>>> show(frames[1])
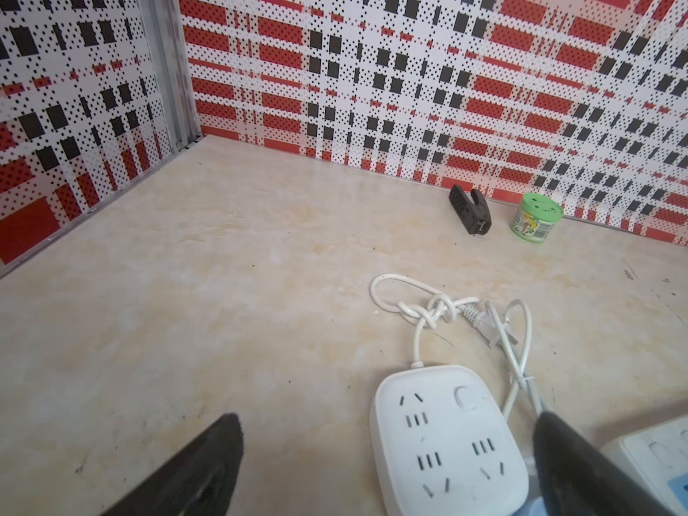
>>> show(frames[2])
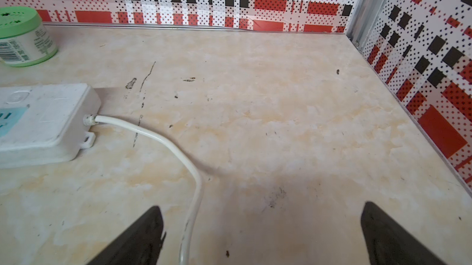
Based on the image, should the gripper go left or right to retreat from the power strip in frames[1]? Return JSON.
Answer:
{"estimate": "left"}
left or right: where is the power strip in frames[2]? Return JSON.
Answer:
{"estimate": "left"}
